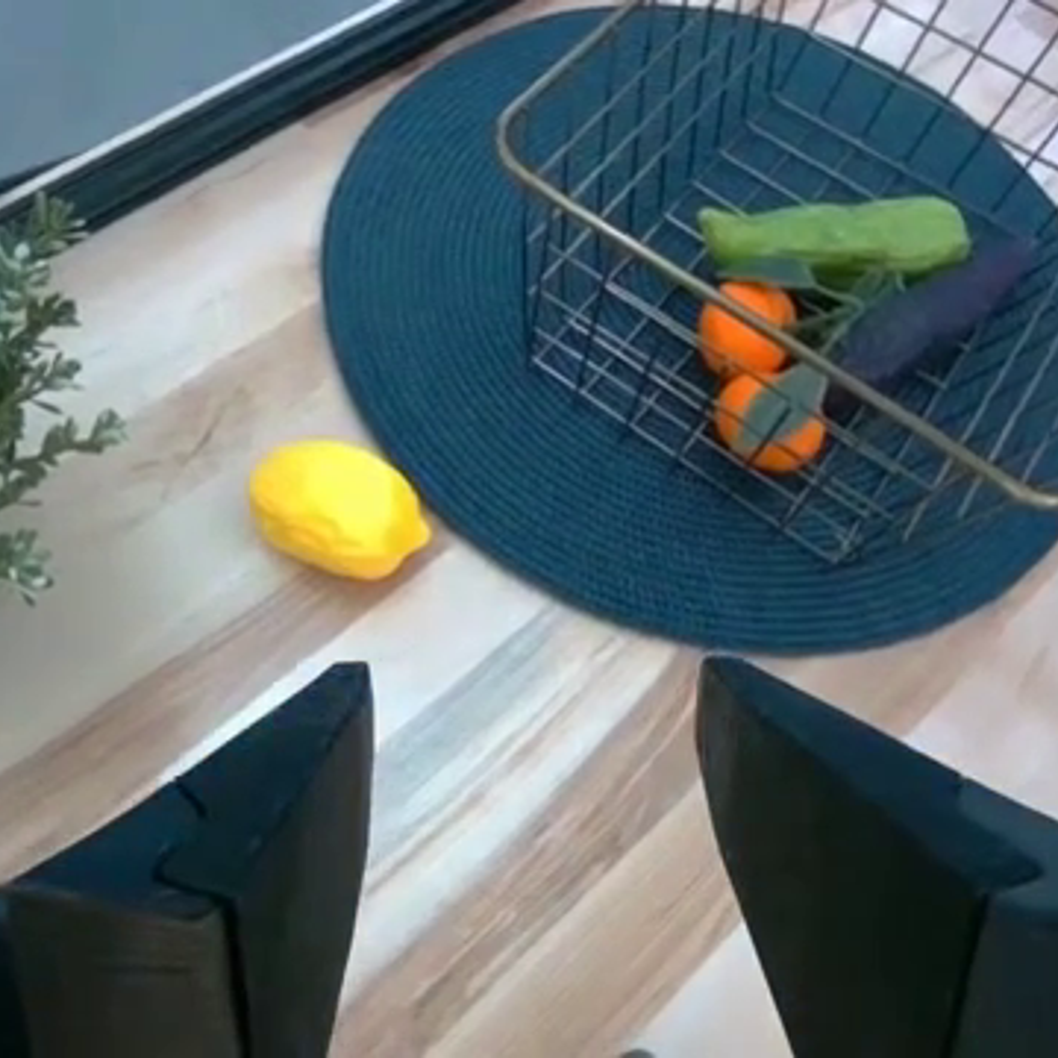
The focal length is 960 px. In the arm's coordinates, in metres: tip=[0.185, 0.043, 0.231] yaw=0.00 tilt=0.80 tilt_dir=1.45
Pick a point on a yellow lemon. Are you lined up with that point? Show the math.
Yellow lemon: pixel (336, 504)
Where the gripper would land if lowered straight down: (397, 898)
Gap right in the image ≈ -0.027 m
Gap up in the image ≈ 0.131 m
Image right, in the arm's axes = (cos(yaw), sin(yaw)) = (cos(0.00), sin(0.00)) = (1.000, 0.000)
Image up, in the arm's axes = (-sin(yaw), cos(yaw)) = (0.000, 1.000)
Move = gap right · image right + gap up · image up = -0.027 · (1.000, 0.000) + 0.131 · (0.000, 1.000) = (-0.027, 0.131) m
New position = tip + move = (0.185, 0.043) + (-0.027, 0.131) = (0.158, 0.174) m
Length of the move = √((-0.027)² + 0.131²) = 0.134 m
Lined up (within 0.02 m)? 0.134 ≥ 0.02, so no
